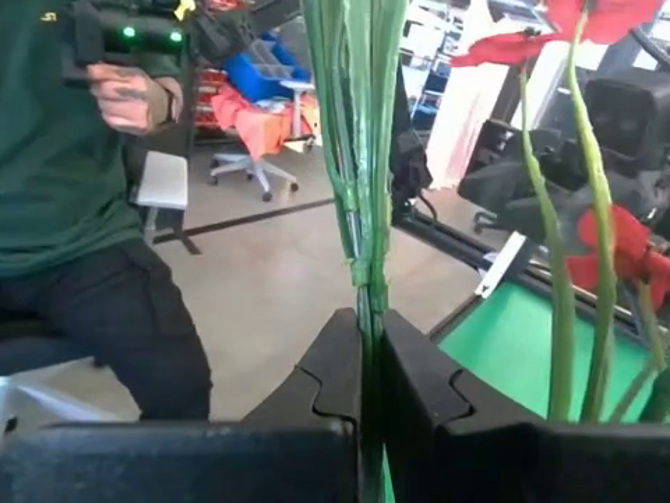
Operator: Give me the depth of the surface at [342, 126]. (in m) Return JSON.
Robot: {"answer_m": 0.09}
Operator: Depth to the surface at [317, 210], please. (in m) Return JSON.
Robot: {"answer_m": 3.24}
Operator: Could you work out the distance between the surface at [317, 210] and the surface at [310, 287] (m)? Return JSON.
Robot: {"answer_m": 1.10}
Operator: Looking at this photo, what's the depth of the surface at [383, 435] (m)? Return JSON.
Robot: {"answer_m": 0.09}
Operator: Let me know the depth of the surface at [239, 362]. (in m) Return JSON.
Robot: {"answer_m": 1.62}
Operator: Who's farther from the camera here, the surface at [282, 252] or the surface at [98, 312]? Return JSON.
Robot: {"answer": "surface at [282, 252]"}
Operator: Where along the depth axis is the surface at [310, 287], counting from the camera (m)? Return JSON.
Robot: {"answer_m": 2.25}
